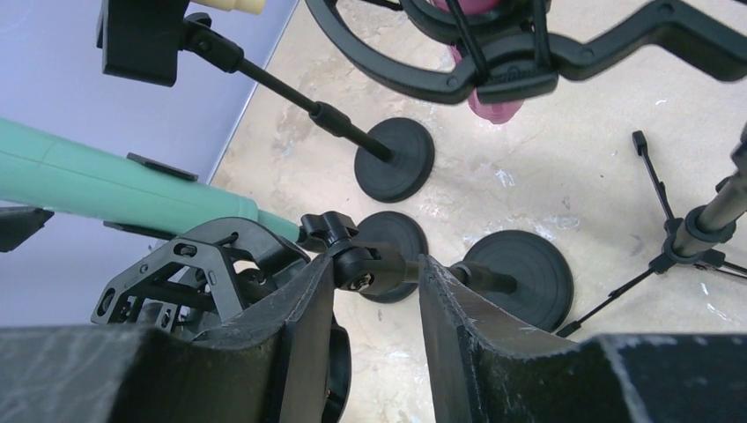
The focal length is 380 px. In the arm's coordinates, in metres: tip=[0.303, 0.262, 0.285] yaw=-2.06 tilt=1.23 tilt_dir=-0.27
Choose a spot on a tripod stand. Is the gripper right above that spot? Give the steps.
Tripod stand: pixel (718, 211)
Where the gripper would land: (527, 328)
Gap right in the image ~ 0.124 m
Gap up in the image ~ 0.032 m
Image right, in the arm's axes = (cos(yaw), sin(yaw)) = (cos(-2.06), sin(-2.06)) = (-0.470, -0.883)
Image up, in the arm's axes = (-sin(yaw), cos(yaw)) = (0.883, -0.470)
Move = gap right * image right + gap up * image up = 0.124 * (-0.470, -0.883) + 0.032 * (0.883, -0.470) = (-0.030, -0.125) m
New position = tip + move = (0.303, 0.262) + (-0.030, -0.125) = (0.273, 0.137) m
Distance to move = sqrt((-0.030)**2 + (-0.125)**2) = 0.129 m
Lined up (within 0.02 m)? 0.129 >= 0.02, so no
